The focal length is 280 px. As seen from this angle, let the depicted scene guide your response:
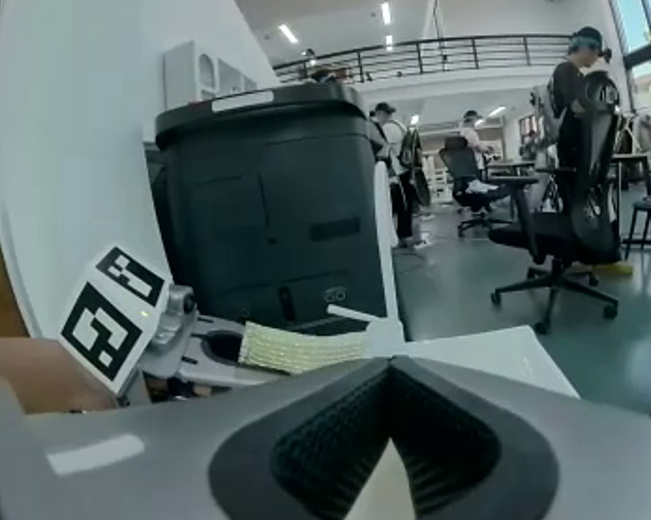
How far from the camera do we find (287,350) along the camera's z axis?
24.5cm

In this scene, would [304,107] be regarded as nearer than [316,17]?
Yes

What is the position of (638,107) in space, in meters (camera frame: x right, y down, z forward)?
(5.342, -2.541, 2.569)

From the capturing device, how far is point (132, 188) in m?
0.53

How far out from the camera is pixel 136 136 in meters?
0.52

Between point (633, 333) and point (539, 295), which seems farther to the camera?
point (539, 295)

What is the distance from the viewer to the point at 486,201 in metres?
2.53

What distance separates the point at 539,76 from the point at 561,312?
5.51 meters

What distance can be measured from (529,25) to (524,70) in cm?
102.9

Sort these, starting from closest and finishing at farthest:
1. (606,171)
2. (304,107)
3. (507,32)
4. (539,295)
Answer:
(304,107) < (606,171) < (539,295) < (507,32)

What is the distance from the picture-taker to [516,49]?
12.240 ft

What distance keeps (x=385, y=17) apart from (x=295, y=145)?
5.77 m

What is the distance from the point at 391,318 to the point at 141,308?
0.31 metres

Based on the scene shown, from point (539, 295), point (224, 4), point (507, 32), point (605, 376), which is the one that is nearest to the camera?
point (605, 376)

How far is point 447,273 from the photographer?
1.97 metres

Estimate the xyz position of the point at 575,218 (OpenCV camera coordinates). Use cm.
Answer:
(100.1, -14.2, 86.0)

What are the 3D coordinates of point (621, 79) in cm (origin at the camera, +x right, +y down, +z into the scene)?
(510.8, -311.1, 262.2)

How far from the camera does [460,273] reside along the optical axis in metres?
1.92

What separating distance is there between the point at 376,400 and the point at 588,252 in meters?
1.32

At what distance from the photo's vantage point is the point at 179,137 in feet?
1.90

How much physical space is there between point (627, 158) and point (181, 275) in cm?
240.3

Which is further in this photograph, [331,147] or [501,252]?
[501,252]

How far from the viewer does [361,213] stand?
63.2 centimetres
